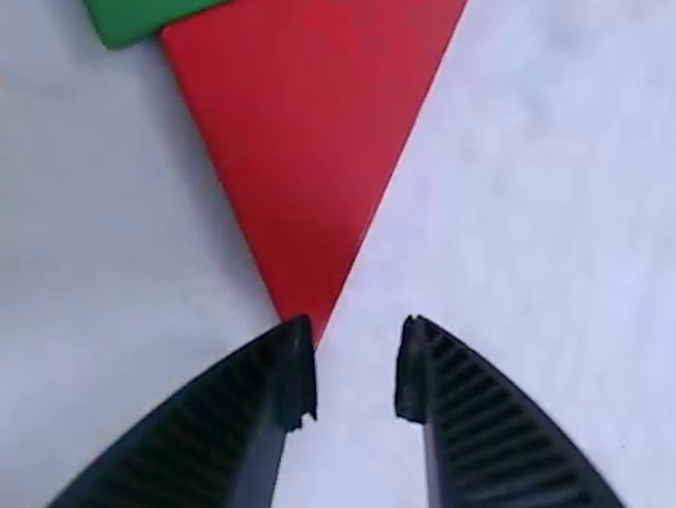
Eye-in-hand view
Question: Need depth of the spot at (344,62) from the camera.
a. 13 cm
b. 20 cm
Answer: a. 13 cm

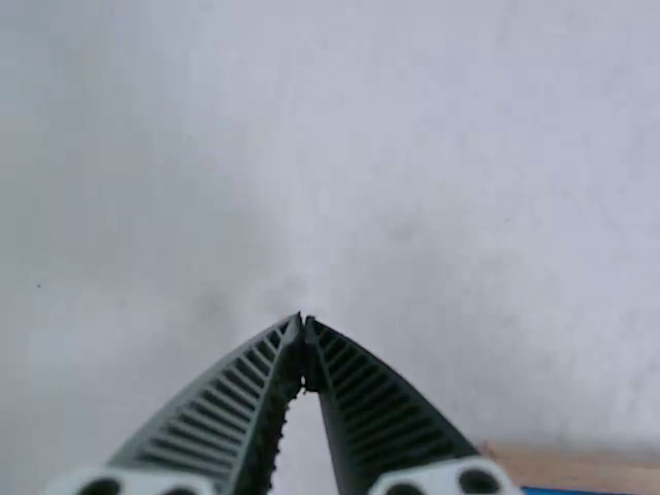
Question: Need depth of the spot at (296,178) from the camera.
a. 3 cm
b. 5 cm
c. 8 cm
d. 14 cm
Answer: d. 14 cm

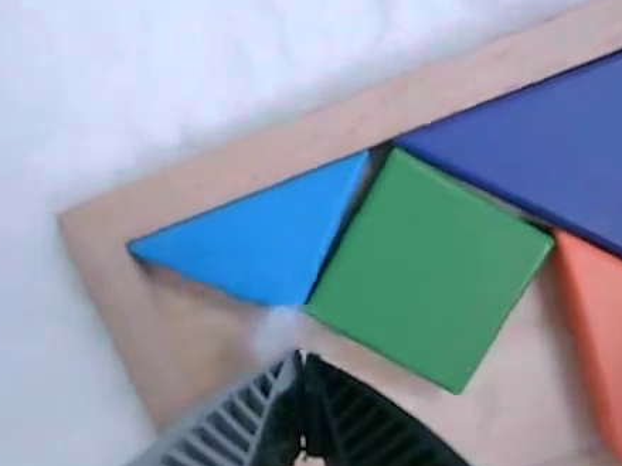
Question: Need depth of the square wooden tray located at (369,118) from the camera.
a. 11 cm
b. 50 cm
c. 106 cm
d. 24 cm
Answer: a. 11 cm

